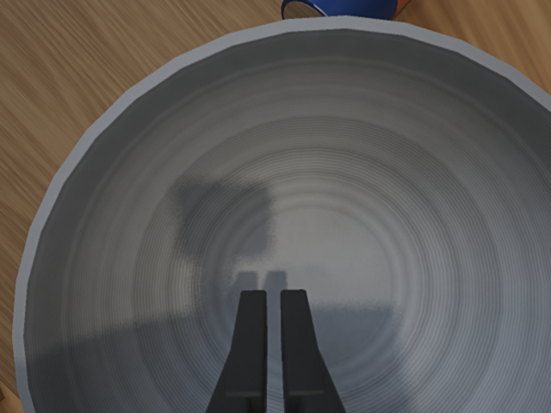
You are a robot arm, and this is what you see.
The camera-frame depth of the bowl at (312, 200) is 0.119 meters.
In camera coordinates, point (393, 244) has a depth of 0.119 meters.
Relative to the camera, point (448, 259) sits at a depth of 0.113 meters.
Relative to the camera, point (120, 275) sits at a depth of 0.100 meters.
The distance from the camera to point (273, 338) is 0.123 meters.
